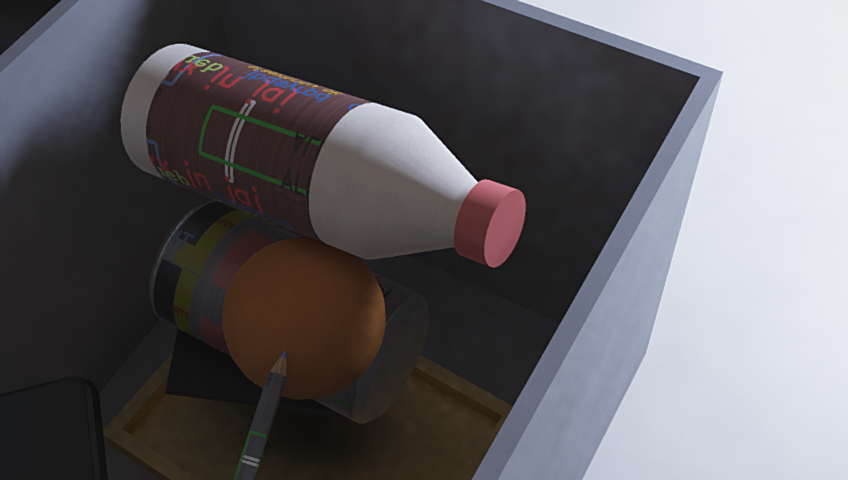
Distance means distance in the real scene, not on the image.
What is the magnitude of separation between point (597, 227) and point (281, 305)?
0.18 meters

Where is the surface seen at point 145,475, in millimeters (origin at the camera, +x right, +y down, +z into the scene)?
(-146, 123, 549)

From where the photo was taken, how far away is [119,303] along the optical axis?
561 millimetres

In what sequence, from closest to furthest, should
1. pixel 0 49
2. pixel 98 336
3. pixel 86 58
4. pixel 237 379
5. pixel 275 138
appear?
pixel 275 138
pixel 86 58
pixel 237 379
pixel 98 336
pixel 0 49

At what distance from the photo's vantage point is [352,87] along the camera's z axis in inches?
20.75

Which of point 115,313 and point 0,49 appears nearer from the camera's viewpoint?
point 115,313

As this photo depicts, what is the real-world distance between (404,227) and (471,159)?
0.467ft

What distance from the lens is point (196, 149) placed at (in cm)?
41.9

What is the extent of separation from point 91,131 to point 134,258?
0.309 feet

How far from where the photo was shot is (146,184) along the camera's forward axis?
1.771 feet

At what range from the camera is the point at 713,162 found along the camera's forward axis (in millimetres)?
662

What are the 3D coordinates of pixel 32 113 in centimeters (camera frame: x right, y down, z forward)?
(-16.6, -5.4, 44.5)

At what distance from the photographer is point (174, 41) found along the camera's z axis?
0.51m

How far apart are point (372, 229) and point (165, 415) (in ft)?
0.77

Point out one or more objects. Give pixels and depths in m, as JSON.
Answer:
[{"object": "ball", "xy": [304, 316], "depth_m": 0.398}]

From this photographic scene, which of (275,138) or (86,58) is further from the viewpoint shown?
(86,58)

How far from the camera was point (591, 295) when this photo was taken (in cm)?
34.8

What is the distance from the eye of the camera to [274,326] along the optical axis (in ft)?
1.31
